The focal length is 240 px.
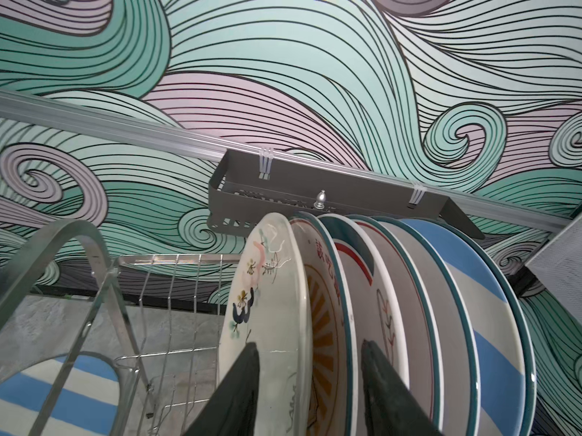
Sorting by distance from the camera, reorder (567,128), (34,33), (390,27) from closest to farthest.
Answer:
(390,27)
(34,33)
(567,128)

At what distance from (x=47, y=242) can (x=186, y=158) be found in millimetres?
293

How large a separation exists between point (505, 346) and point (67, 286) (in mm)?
807

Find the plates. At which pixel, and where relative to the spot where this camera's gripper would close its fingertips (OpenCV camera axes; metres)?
(422, 302), offset (0.067, -0.005, 0.037)

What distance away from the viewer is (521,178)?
44.1 cm

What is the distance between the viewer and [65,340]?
51.2cm

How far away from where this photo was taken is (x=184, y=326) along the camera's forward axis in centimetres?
56.9

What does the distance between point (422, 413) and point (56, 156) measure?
1.952 ft

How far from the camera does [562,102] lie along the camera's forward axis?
367 mm

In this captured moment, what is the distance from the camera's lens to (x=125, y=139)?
40.9 centimetres

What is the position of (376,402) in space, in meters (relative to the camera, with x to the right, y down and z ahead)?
(0.029, 0.058, 0.081)

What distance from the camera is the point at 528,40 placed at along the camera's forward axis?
32.7cm

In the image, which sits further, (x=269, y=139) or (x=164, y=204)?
(x=164, y=204)

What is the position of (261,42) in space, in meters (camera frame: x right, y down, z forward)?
(-0.040, -0.232, 0.347)

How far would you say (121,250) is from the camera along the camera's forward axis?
22.20 inches

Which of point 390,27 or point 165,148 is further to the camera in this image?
point 165,148

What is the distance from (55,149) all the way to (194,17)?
0.316 metres

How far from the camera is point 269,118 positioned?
1.319 feet
